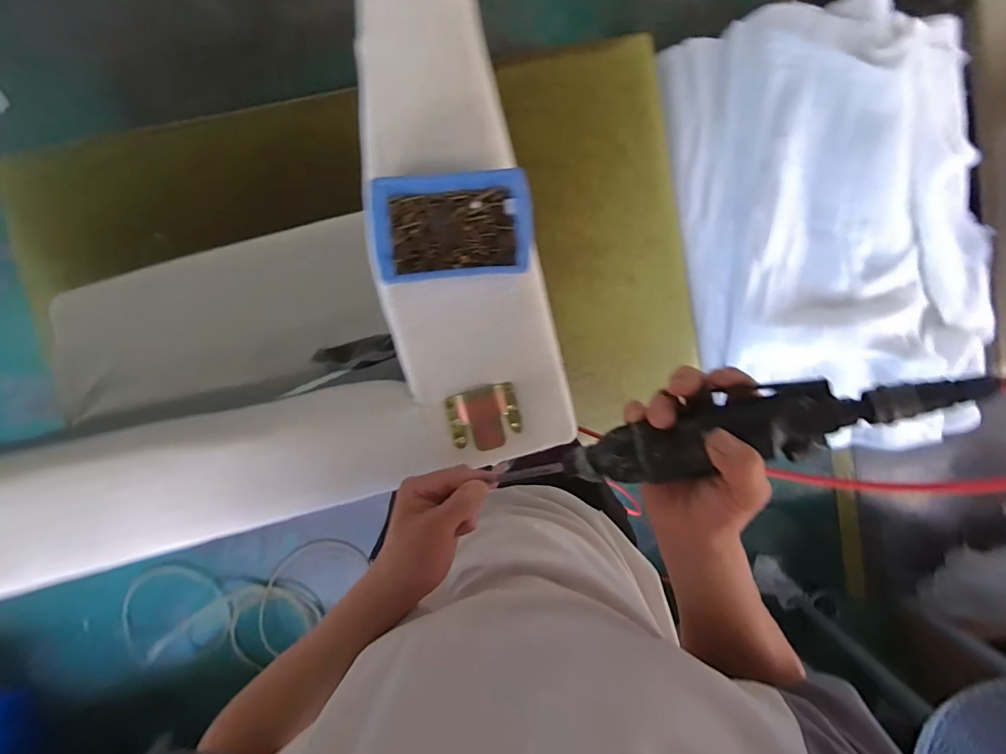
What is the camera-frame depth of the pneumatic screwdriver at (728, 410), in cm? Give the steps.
Opposite edges: (514, 483), (978, 378)
Physical size across the view ≈ 33.4 cm
Size in the image = √((978 - 514)² + (483 - 378)²) = 476 px
Focal length ≈ 450 px
Distance from the camera = focal length · physical size / size in the image = 450 · 33.4 / 476 = 31.6 cm
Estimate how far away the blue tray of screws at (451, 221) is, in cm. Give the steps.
Opposite edges: (370, 229), (532, 214)
Physical size across the view ≈ 15.5 cm
Size in the image = √((532 - 370)² + (229 - 214)²) = 163 px
Distance from the camera = focal length · physical size / size in the image = 450 · 15.5 / 163 = 42.8 cm
